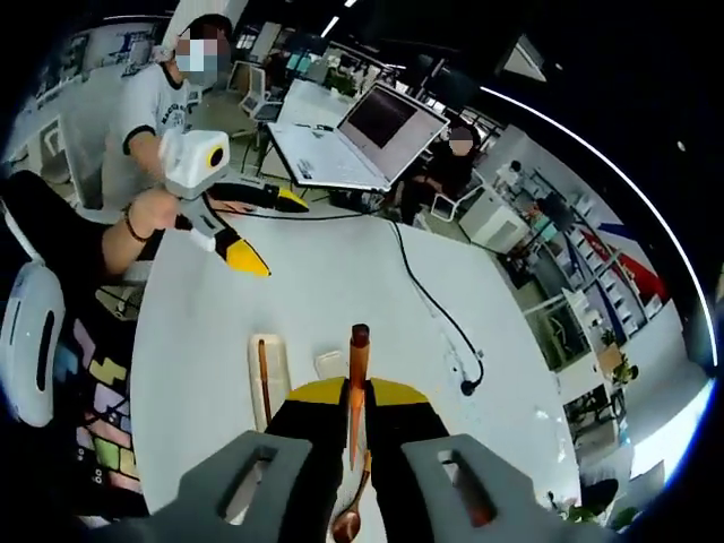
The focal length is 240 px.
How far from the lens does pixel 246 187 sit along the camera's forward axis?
0.267m

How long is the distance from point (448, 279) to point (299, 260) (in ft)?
1.465

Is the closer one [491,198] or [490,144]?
[491,198]

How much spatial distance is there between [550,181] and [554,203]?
1.839m

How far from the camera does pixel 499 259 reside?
3.398 metres

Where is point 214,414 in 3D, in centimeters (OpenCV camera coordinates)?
(-18.2, 18.2, 22.0)

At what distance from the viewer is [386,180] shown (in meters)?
0.576

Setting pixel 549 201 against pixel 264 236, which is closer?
pixel 264 236

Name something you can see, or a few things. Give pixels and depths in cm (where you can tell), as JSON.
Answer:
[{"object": "wooden spoon", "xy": [351, 511]}, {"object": "long wooden-handled utensil", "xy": [358, 385], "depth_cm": 11.4}]

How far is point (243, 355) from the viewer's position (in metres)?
0.294

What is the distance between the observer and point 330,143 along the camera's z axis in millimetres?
636

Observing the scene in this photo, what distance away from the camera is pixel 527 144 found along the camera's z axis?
3.891 m

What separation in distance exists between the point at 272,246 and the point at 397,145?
1.321 ft

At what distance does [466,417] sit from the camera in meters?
0.381

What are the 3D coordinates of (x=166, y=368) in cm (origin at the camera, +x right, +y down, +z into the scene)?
(-25.5, 13.0, 22.1)

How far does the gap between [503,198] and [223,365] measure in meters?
4.345

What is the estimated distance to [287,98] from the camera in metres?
1.516

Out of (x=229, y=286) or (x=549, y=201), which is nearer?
(x=229, y=286)
